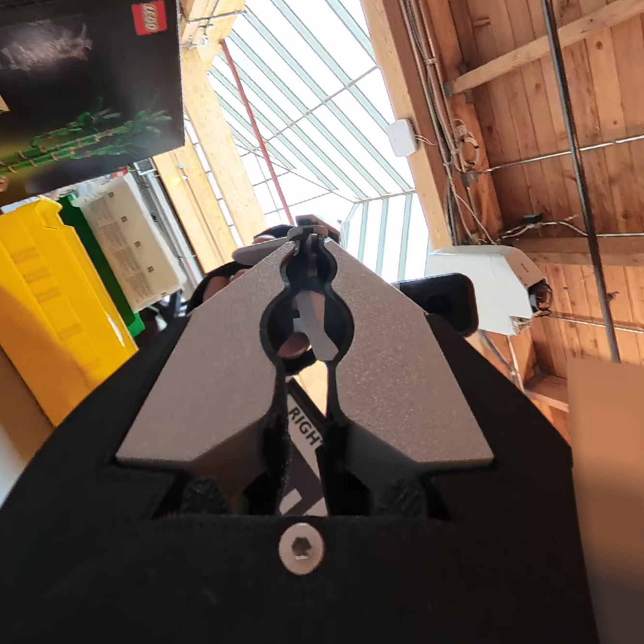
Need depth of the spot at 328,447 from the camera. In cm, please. 7.9 centimetres
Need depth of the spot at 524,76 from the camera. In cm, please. 235.0 centimetres
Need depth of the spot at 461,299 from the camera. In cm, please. 27.0 centimetres
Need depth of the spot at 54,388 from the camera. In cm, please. 43.9 centimetres
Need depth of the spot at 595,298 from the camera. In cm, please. 276.3 centimetres
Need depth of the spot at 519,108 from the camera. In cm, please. 248.1 centimetres
